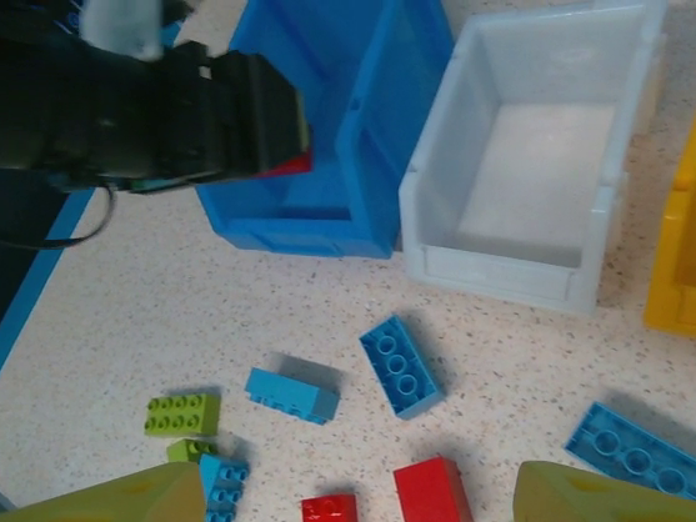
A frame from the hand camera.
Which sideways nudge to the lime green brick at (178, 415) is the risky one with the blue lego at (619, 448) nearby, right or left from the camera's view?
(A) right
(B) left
(A)
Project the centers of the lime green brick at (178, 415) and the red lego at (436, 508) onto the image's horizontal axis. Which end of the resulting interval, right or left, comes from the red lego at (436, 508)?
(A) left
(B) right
(B)
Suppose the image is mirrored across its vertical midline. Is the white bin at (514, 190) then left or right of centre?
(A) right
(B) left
(B)
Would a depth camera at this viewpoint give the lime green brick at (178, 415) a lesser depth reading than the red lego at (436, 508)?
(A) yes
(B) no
(B)
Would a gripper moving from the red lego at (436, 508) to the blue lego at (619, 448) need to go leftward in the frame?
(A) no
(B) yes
(A)
